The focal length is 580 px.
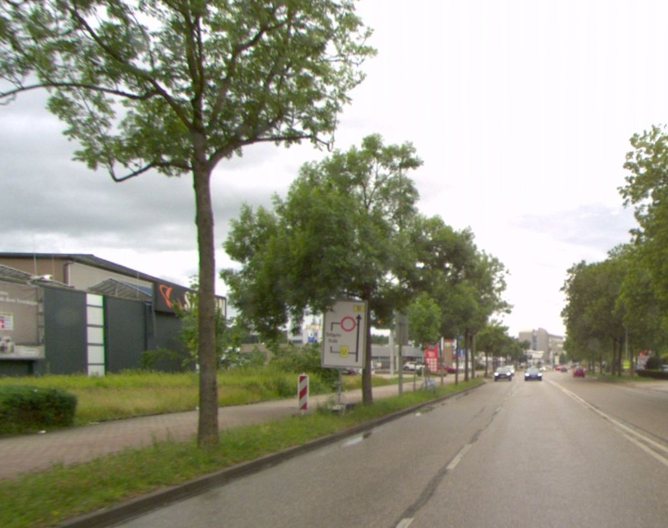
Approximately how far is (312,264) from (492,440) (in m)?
7.68

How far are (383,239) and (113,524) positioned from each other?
41.1ft

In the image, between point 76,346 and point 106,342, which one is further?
point 106,342

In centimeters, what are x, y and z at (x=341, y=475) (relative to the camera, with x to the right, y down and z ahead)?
(13, 334, 937)

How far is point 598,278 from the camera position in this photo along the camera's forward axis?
57522 millimetres

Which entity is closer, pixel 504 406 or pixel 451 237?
pixel 451 237

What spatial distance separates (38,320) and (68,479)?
947 inches

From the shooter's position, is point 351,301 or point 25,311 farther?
point 25,311

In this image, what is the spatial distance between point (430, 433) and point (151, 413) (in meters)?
9.05

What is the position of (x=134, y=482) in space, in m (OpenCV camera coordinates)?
(-2.43, 2.85, 8.39)

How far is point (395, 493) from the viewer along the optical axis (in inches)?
303

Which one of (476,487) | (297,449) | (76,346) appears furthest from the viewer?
(76,346)

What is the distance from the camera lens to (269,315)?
1911 centimetres

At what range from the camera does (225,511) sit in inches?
301

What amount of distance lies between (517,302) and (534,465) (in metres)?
47.0

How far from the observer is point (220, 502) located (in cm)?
827

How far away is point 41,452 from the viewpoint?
12.7m

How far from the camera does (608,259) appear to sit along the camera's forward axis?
5576 cm

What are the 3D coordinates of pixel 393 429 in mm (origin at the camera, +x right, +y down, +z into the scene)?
(1656, 4539, 16189)

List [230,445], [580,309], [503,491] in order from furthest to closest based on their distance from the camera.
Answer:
[580,309]
[230,445]
[503,491]

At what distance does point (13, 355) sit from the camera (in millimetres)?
29587

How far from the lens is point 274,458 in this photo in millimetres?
11052

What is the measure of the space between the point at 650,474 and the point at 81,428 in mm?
13742
